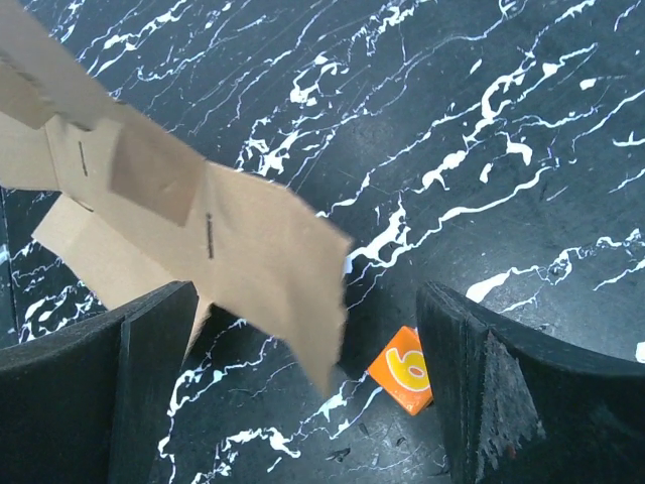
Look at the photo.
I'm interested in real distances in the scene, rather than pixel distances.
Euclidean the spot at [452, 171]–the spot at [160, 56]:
292 mm
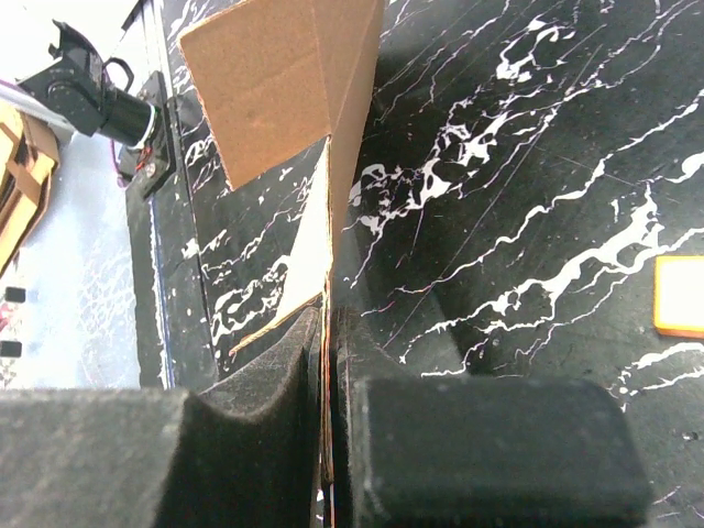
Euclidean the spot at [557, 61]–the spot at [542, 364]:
171 mm
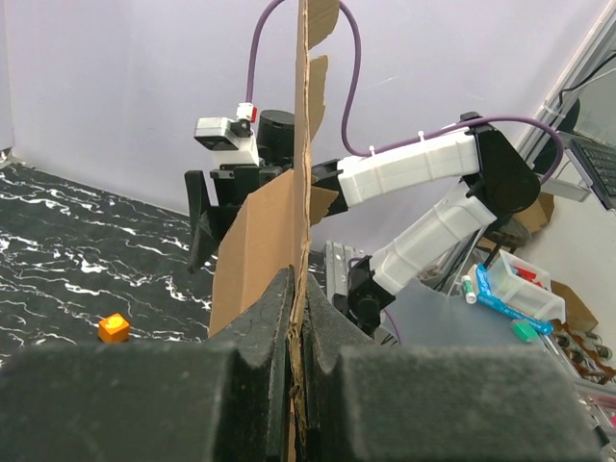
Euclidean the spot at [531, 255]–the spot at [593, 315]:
530 mm
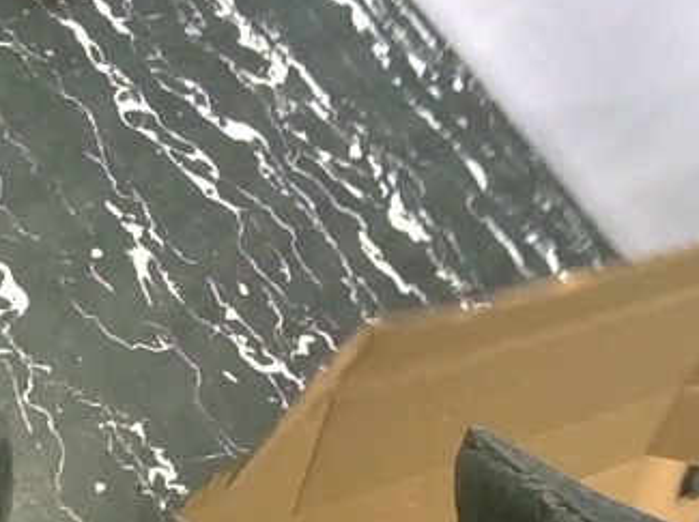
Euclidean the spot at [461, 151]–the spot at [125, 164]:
328 mm
